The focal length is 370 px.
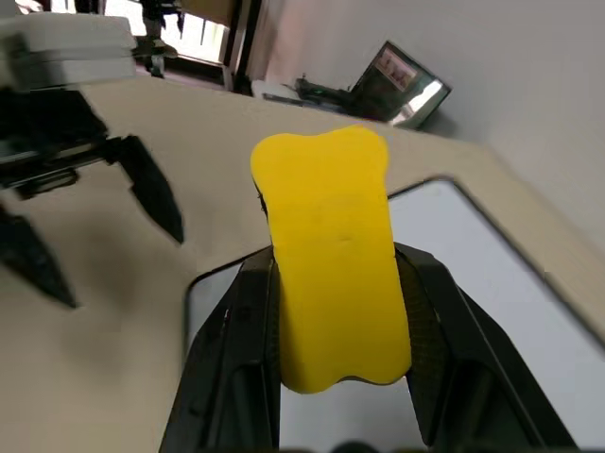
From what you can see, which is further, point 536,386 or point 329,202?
point 329,202

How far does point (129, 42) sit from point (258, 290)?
0.452ft

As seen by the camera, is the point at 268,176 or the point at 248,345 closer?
the point at 248,345

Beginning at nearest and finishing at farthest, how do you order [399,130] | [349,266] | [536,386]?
1. [536,386]
2. [349,266]
3. [399,130]

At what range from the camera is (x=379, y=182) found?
3.47 inches

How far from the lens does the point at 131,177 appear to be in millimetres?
229

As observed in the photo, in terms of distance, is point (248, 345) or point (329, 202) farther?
point (329, 202)

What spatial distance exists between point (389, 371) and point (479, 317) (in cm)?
2.2

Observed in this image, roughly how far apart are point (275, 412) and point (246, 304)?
0.065ft

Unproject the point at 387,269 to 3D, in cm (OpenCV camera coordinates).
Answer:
(2.0, 1.0, 8.2)

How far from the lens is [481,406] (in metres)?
0.06

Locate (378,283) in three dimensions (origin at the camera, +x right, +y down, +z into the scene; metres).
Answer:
(0.018, 0.013, 0.082)

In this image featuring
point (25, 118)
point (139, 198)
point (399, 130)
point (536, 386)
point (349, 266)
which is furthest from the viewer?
point (399, 130)

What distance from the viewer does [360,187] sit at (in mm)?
88

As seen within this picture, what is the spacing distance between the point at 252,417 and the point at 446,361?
0.113 feet

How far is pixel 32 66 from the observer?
0.477ft

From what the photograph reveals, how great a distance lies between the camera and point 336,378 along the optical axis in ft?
0.26

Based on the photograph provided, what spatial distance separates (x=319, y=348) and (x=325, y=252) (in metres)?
0.02

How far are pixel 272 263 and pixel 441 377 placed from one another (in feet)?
0.13

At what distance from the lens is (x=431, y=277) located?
7.5cm

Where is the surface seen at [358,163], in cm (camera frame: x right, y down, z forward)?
(1.5, -1.5, 9.0)

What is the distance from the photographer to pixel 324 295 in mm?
81

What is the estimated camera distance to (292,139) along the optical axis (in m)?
0.09
